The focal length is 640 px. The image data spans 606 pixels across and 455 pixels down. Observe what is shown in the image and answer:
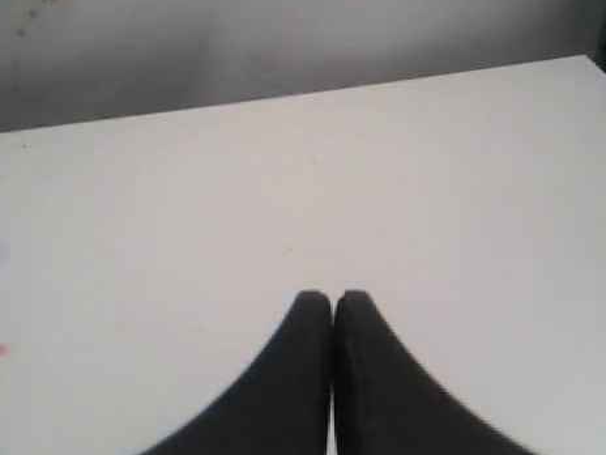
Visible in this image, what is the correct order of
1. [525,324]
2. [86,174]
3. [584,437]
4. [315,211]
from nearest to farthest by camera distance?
[584,437], [525,324], [315,211], [86,174]

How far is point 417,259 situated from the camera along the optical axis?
41.9 cm

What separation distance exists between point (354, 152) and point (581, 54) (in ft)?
1.086

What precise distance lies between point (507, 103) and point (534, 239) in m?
0.200

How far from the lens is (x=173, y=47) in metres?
0.660

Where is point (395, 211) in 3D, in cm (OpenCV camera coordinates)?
(6.7, -1.2, 46.5)

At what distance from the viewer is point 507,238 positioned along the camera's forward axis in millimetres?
425

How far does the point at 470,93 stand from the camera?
60.2 cm

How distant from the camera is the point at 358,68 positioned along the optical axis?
0.681m

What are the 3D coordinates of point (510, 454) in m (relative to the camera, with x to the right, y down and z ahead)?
(0.022, 0.024, 0.069)

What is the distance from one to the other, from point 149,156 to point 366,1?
0.874 feet

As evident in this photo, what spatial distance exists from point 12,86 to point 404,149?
42.1 cm

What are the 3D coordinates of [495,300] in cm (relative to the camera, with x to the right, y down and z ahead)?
(11.4, 4.3, 38.2)

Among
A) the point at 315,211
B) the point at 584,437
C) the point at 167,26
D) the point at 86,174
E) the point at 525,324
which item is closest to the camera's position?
the point at 584,437

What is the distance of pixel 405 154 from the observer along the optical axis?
52.7 centimetres

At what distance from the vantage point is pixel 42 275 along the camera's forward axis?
17.80 inches

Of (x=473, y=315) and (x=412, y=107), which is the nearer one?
(x=473, y=315)

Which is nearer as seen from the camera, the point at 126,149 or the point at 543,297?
the point at 543,297

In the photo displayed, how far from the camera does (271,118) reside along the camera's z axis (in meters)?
0.607

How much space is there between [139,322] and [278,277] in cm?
9.0

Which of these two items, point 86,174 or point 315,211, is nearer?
point 315,211

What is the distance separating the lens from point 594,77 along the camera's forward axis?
59.7 cm

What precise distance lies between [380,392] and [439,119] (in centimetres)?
50.9
